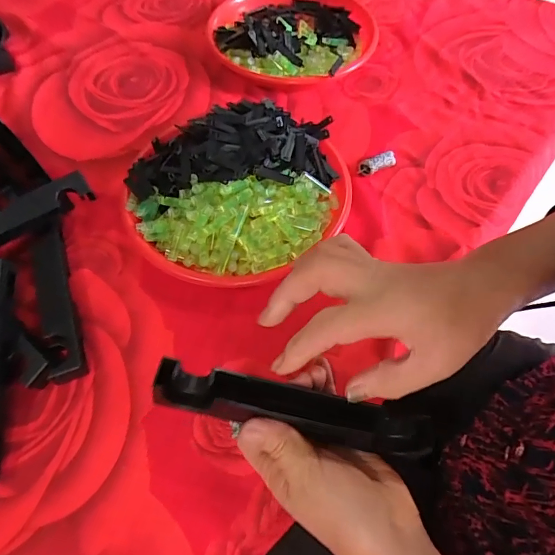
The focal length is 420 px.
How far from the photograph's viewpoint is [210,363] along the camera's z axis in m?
0.399

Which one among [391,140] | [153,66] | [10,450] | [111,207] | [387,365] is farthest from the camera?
[153,66]

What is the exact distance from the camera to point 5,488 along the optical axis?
0.362m

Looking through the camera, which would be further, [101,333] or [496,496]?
[101,333]

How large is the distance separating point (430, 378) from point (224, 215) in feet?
0.856

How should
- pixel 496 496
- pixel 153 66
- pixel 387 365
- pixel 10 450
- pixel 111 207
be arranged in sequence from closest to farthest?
pixel 387 365
pixel 496 496
pixel 10 450
pixel 111 207
pixel 153 66

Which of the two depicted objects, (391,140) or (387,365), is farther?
(391,140)

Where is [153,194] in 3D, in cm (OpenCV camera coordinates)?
(-13.8, -9.2, 46.1)

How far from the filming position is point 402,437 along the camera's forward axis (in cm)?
30.0

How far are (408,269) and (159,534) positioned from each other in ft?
0.953

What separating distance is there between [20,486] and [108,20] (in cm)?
68.7

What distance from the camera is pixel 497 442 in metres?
0.359

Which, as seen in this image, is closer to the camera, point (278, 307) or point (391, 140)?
point (278, 307)

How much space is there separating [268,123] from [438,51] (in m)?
0.358

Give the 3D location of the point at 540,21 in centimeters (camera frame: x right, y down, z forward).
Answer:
(45.0, -43.8, 71.1)

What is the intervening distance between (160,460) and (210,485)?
0.049 m

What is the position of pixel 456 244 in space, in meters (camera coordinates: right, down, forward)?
(0.201, -0.037, 0.466)

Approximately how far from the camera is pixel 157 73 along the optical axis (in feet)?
2.024

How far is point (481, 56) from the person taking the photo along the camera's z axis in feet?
2.155

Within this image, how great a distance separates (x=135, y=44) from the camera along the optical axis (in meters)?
0.650

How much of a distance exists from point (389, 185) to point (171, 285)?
0.933ft

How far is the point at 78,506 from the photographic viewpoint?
351mm

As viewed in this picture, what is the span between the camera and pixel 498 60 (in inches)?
25.44
